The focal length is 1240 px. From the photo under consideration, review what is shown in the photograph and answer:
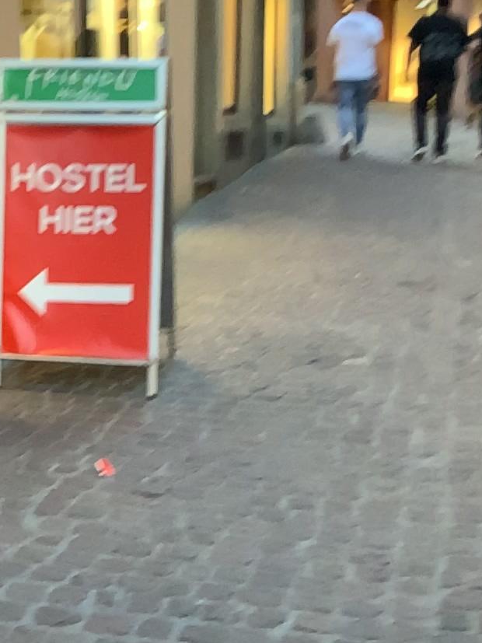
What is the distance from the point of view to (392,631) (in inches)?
102

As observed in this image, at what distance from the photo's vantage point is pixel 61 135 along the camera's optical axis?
4.53m

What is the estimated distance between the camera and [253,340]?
16.4 ft

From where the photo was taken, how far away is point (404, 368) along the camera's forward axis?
180 inches

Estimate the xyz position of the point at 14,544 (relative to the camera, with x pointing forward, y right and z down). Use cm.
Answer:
(300, -56, 55)

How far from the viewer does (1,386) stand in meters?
4.37

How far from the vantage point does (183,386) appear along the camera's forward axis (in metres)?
4.38

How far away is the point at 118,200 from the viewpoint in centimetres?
448

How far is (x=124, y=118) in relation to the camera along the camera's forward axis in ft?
14.7

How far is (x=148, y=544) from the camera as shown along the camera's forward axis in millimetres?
3021
